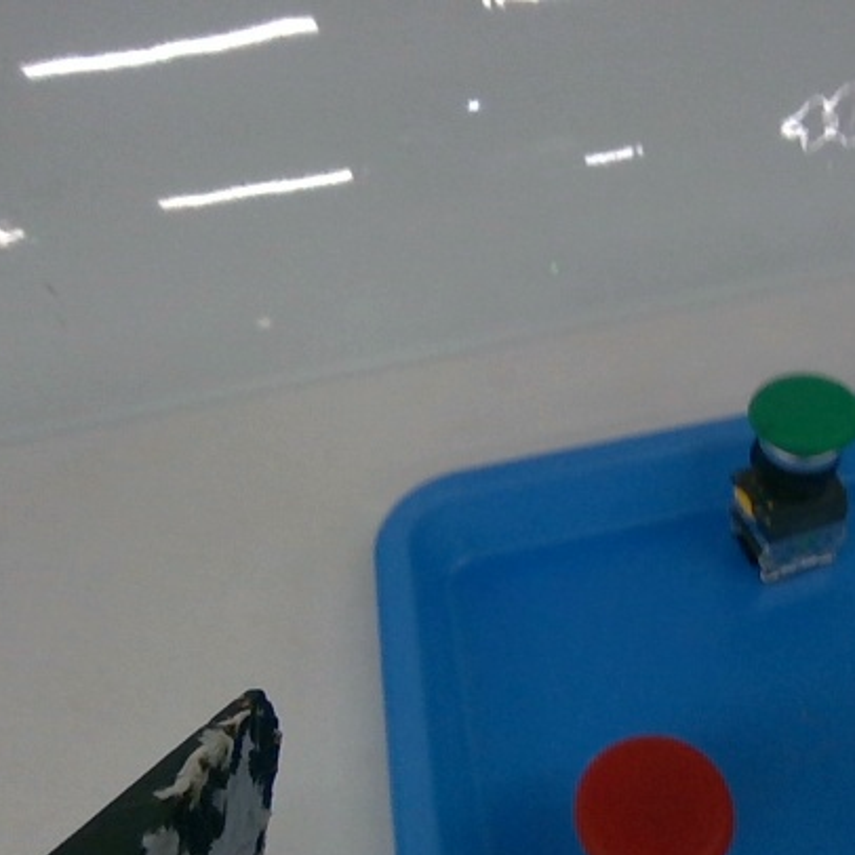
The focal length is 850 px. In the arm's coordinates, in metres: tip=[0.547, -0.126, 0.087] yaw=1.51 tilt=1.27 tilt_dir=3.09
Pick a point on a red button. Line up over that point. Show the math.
Red button: pixel (655, 820)
Where the gripper would land: below the image
Error right in the image ≈ 0.007 m
Error up in the image ≈ 0.030 m
Image right, in the arm's axes = (cos(yaw), sin(yaw)) = (cos(1.51), sin(1.51)) = (0.061, 0.998)
Image up, in the arm's axes = (-sin(yaw), cos(yaw)) = (-0.998, 0.061)
Move = error right × image right + error up × image up = 0.007 × (0.061, 0.998) + 0.030 × (-0.998, 0.061) = (-0.030, 0.009) m
Target = tip + move = (0.547, -0.126) + (-0.030, 0.009) = (0.517, -0.117) m
Length of the move = √((-0.030)² + 0.009²) = 0.031 m
Lined up before moving (within 0.02 m)? 0.031 ≥ 0.02, so no
